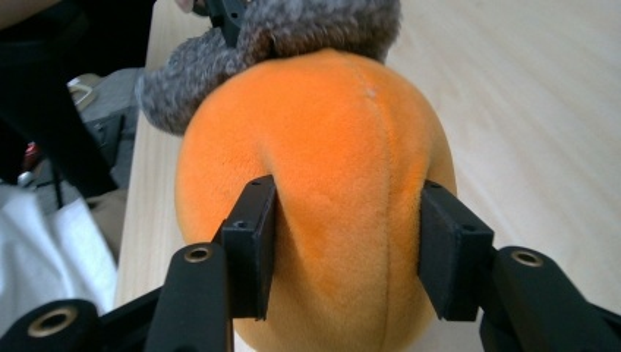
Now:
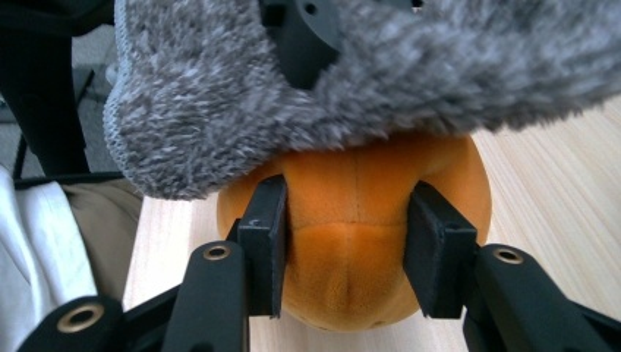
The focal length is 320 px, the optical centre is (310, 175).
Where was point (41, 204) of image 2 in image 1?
[68, 218]
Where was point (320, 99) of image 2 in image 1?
moved
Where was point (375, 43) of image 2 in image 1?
moved
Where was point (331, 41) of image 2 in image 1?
moved
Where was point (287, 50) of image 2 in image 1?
moved
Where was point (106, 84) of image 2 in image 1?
[136, 123]
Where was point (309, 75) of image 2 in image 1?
moved
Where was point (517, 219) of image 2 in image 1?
[517, 107]
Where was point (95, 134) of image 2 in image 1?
hidden
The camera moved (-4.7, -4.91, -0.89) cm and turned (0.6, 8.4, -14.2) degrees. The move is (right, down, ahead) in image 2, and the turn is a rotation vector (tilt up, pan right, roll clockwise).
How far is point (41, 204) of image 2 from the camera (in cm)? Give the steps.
Same point in image 1: (68, 218)
Lens distortion: small
Without the rotation = (68, 218) rotated by (-0.6, -8.4, 14.2) degrees = (-20, 152)
Shift in x = -20 - 41 = -61 px
Pixels from centre = -20 - 310 = -330 px
Depth = (focal length · move right - pixels from centre · move ahead) / shift = (320 · (-4.7) - (-330) · (-0.89)) / (-61) = (-1504 - 293.7) / (-61) = -1797.7 / (-61) = 29.5 cm
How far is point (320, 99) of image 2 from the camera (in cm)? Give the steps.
Same point in image 1: it moved, so can't triangulate
Depth by eye ≈ 8.1 cm
